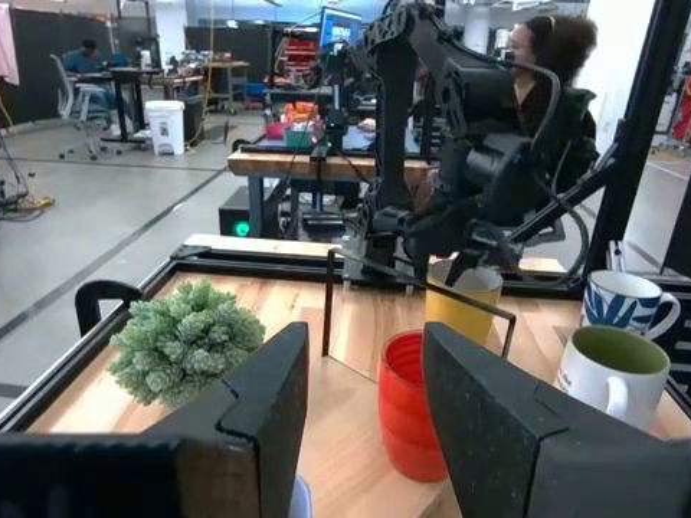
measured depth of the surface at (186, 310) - 45.2 centimetres
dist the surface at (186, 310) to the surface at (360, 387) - 19.8 centimetres
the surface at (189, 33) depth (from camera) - 572.8 centimetres
